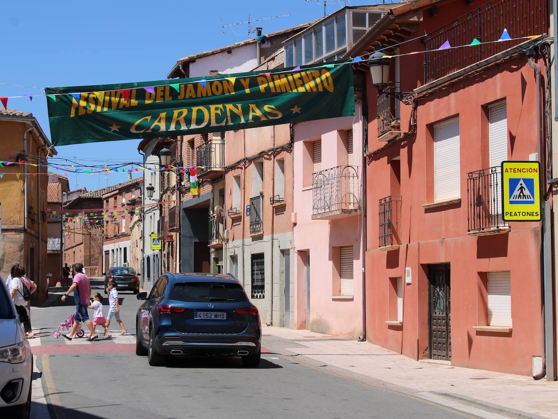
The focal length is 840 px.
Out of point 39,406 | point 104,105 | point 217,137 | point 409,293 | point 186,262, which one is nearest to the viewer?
point 39,406

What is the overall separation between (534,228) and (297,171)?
1317cm

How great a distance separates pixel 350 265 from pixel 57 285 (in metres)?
52.1

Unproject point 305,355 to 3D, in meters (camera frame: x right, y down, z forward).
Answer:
(0.57, 3.11, 17.91)

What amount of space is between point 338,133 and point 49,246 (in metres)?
52.0

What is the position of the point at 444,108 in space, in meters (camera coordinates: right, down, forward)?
(3.34, -2.03, 17.00)

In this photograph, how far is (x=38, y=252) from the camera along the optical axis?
44249 mm

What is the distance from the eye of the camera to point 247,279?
31729 millimetres

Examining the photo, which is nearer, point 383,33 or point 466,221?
point 466,221

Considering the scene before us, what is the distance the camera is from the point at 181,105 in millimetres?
15877

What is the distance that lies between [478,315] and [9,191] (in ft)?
90.9

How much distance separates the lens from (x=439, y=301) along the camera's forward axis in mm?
17788

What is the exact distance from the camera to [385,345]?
2001cm

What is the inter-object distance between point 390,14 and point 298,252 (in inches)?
412

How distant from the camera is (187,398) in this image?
1072 centimetres

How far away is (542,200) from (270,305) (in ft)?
52.6

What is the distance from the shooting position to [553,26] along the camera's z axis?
44.7 ft

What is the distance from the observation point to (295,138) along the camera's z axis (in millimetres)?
26742

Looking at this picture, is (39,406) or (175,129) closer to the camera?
(39,406)

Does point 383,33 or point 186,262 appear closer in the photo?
point 383,33

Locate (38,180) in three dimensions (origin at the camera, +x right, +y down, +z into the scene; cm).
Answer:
(-1252, -153, 4358)

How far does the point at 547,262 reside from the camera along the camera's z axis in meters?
13.7

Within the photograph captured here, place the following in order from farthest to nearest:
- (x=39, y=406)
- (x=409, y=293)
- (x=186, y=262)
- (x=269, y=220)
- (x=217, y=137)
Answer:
1. (x=186, y=262)
2. (x=217, y=137)
3. (x=269, y=220)
4. (x=409, y=293)
5. (x=39, y=406)
